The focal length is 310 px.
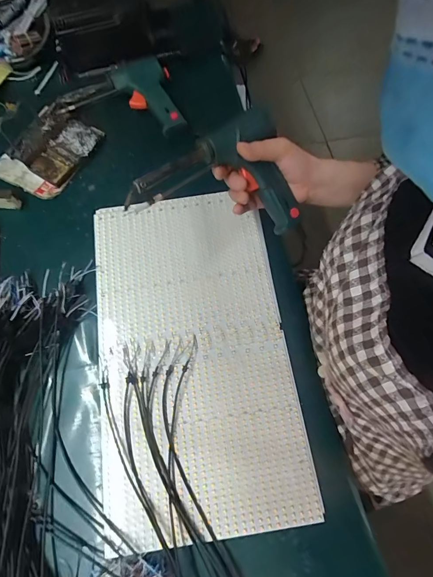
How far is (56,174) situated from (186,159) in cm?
26.0

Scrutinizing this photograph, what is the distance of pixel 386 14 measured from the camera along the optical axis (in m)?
1.366

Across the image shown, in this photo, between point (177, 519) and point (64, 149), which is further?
point (64, 149)

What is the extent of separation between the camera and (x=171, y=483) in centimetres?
34.9

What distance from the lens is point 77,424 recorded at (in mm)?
378

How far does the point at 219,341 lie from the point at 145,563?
242 mm

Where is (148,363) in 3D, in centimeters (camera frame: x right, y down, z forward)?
(-8.5, 9.4, 39.0)

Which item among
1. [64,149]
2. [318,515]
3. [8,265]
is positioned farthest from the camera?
[64,149]

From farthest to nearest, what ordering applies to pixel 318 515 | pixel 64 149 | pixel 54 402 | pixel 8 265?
pixel 64 149
pixel 8 265
pixel 54 402
pixel 318 515

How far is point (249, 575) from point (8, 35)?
817 mm

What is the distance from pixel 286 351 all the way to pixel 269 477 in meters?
0.142

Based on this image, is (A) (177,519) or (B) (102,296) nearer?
(A) (177,519)

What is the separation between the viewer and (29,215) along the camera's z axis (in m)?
0.464

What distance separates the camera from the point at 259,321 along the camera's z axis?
407 millimetres

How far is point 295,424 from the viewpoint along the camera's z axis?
14.48 inches

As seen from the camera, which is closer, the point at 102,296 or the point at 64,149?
the point at 102,296

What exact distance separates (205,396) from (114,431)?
0.115m

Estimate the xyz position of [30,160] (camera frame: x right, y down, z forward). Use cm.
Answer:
(-28.7, -19.7, 47.6)

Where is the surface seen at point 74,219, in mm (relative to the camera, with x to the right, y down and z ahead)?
(-214, -104, 467)

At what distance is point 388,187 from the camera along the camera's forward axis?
0.264 meters

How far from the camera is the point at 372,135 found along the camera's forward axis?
139.9cm

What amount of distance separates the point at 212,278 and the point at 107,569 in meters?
0.339

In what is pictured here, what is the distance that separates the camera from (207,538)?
13.08 inches
